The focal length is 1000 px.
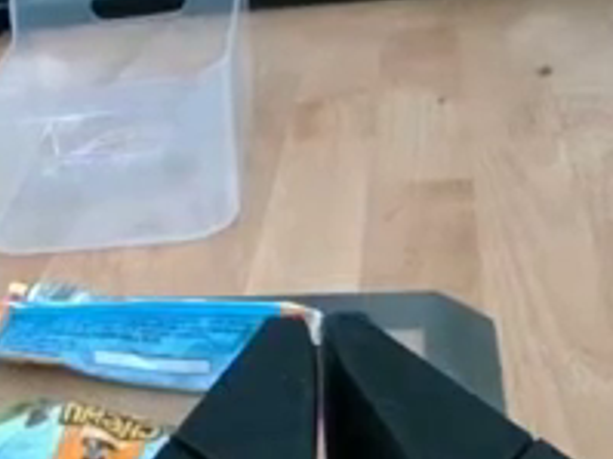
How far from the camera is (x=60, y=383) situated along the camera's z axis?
1.215 ft

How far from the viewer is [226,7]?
613 mm

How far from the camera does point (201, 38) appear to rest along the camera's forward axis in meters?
0.62

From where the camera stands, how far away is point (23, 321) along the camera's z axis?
0.39 meters

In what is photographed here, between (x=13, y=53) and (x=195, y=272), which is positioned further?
(x=13, y=53)

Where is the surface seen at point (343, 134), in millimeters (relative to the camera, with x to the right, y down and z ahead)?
(18, -52, 539)

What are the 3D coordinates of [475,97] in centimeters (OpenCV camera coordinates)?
(9.2, -7.4, 56.1)

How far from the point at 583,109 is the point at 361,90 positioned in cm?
12.5

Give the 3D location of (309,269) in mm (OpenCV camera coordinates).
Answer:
(0, 17, 429)

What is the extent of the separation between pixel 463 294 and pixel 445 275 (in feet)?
0.05

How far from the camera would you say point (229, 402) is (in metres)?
0.08

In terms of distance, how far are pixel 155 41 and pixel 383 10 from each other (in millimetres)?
174

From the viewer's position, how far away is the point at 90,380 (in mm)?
371

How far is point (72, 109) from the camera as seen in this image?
43.6 centimetres

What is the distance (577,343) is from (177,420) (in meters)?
0.14

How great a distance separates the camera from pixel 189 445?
0.07 meters

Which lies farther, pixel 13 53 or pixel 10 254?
pixel 13 53

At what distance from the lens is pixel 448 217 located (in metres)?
0.46

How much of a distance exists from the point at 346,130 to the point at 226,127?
11.3 centimetres

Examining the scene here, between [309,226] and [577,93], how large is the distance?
0.607 ft
